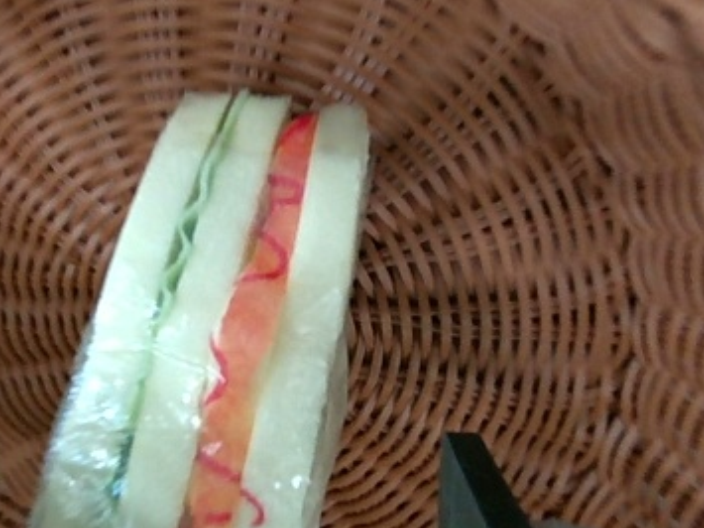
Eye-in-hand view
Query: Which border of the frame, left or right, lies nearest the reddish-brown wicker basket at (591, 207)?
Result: right
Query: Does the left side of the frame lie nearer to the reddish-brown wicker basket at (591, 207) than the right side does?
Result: no
